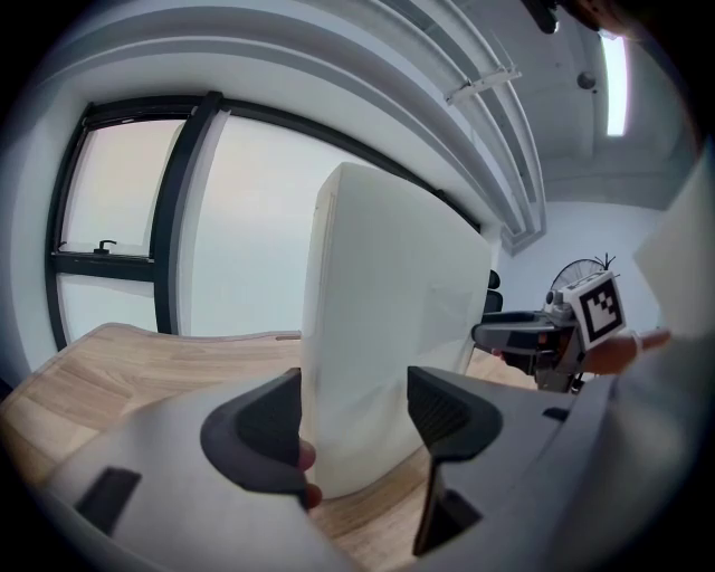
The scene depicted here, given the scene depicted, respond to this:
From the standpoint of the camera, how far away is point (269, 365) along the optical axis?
14.37 inches

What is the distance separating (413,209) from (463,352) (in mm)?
134

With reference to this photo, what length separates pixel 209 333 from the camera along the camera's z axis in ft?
2.27

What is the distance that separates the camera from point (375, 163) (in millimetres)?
998

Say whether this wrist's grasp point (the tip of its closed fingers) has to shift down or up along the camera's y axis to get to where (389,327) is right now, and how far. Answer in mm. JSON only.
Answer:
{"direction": "up", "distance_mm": 30}

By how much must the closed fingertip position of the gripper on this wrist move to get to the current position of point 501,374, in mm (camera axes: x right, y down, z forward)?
(490, 257, 326)

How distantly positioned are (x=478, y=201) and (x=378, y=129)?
3.676 feet

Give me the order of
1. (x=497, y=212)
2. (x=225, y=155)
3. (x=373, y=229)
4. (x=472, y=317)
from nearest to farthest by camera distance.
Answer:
1. (x=373, y=229)
2. (x=472, y=317)
3. (x=225, y=155)
4. (x=497, y=212)

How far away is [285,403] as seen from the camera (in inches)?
2.51

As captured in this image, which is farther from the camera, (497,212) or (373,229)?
(497,212)

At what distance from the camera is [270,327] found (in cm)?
85.7

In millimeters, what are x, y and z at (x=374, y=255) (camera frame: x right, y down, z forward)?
(9, -15, 83)

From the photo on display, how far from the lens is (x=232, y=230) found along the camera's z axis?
689mm

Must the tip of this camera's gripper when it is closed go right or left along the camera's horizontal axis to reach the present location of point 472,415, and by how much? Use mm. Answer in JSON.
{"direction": "right", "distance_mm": 29}

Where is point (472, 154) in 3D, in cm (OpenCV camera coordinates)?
(89.4, -101.5, 96.1)

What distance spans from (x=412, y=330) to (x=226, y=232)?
3.014 ft

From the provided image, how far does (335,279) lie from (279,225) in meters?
0.88

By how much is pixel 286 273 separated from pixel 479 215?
1.93m

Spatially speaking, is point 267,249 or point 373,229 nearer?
point 373,229

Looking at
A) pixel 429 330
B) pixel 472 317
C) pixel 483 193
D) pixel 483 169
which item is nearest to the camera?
pixel 429 330

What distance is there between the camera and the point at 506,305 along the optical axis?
2.24 m

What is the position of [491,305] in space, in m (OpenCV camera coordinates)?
(1.153, 0.175, 1.222)

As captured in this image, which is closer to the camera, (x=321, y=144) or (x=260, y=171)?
(x=260, y=171)

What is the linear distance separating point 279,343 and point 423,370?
1.671ft

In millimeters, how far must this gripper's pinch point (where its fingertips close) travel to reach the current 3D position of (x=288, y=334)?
528

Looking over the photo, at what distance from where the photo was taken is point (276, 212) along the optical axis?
778 mm

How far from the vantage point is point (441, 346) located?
0.12m
